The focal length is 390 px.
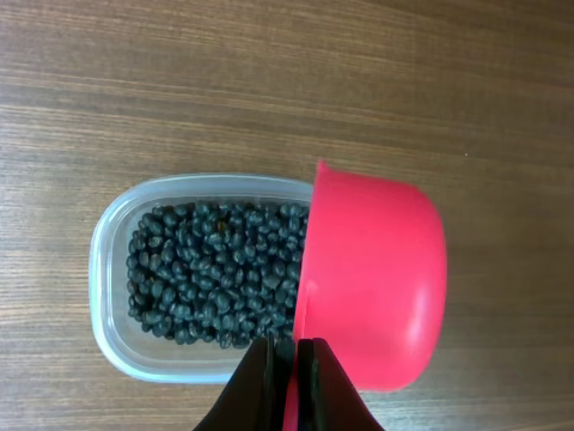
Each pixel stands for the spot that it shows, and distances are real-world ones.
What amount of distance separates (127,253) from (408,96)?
25.7 centimetres

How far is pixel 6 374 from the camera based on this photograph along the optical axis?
0.266 meters

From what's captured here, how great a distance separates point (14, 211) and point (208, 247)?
14.1cm

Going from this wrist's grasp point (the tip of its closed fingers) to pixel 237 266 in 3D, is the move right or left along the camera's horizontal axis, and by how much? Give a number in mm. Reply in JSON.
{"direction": "left", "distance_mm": 32}

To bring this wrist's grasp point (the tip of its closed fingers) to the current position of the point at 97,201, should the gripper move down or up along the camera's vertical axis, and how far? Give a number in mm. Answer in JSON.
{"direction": "up", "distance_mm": 44}

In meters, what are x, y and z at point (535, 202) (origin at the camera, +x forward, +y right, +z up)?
(0.363, 0.236, 0.012)

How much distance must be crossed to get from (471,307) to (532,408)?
0.123m

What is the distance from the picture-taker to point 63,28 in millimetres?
274

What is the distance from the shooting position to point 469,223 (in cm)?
34.7

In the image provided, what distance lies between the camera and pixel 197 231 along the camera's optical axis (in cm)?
24.5

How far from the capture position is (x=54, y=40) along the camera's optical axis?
0.272 m

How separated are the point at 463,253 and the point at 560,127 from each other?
0.162 meters

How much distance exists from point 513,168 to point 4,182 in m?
0.417

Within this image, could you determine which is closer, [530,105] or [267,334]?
[267,334]

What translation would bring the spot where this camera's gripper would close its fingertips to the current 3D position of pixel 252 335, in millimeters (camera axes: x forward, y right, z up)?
(159, -23, -44)

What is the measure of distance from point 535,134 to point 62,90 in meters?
0.405

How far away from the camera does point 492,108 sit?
352 mm

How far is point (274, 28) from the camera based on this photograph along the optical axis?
30.7 centimetres

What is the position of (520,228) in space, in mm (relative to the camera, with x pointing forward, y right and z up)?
(360, 220, -12)

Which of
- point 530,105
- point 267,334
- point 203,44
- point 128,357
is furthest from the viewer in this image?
point 530,105

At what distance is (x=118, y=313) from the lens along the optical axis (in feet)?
0.759

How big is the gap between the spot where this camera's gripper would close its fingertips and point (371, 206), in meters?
0.053

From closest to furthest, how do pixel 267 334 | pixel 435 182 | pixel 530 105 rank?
pixel 267 334 < pixel 435 182 < pixel 530 105

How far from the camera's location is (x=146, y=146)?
0.286 meters

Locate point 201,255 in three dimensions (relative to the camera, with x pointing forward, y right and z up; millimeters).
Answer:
(243, -53, -25)

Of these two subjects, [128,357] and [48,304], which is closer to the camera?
[128,357]

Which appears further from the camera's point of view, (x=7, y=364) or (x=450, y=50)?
(x=450, y=50)
